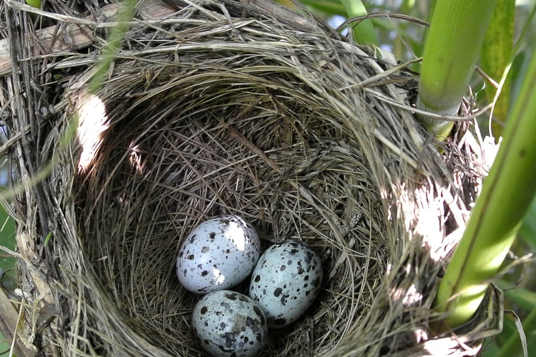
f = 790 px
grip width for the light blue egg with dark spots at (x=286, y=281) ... 1.5 cm
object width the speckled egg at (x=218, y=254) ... 1.6 cm
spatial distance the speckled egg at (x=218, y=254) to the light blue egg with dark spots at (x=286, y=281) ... 1.7 cm
